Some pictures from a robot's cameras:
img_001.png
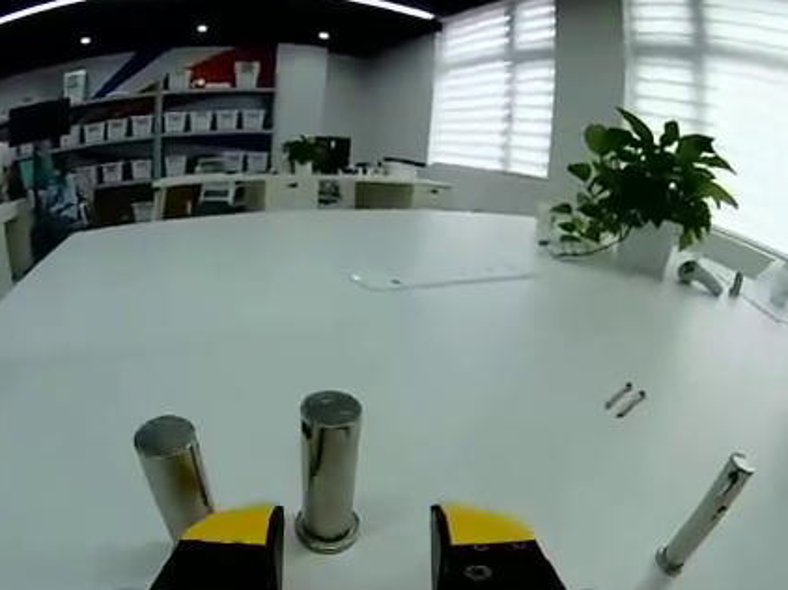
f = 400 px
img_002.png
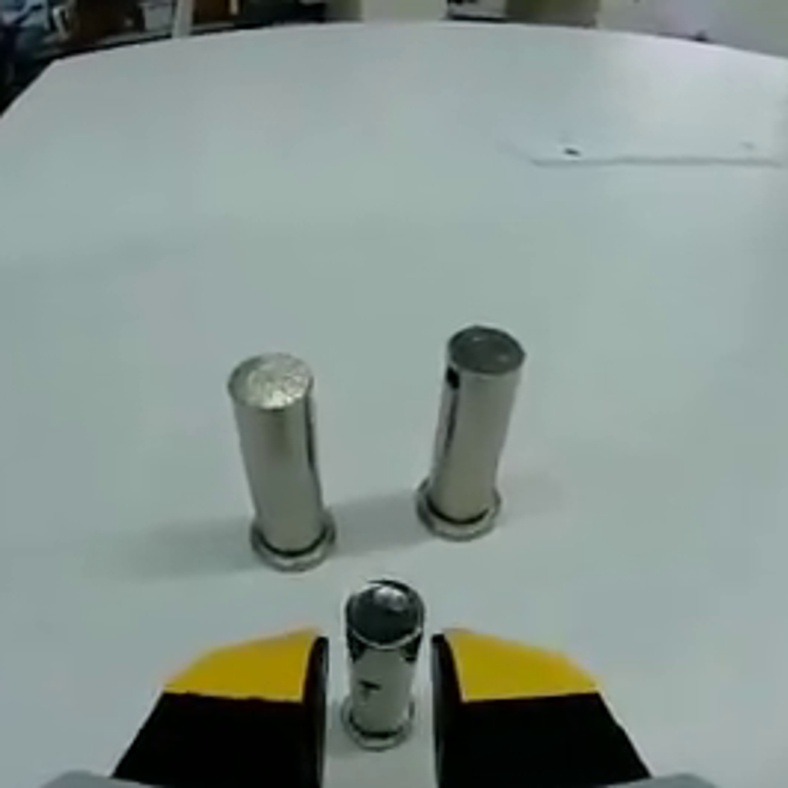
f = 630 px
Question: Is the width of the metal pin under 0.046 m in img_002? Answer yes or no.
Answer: yes

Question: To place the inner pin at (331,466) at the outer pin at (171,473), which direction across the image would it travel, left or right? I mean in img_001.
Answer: left

